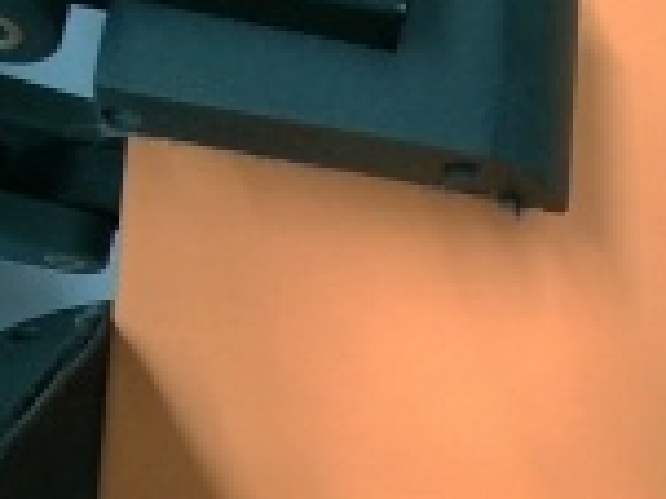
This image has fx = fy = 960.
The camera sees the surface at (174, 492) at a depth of 79 mm.
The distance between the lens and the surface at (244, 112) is 66 mm.
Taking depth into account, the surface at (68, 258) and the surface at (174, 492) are 51 mm apart.
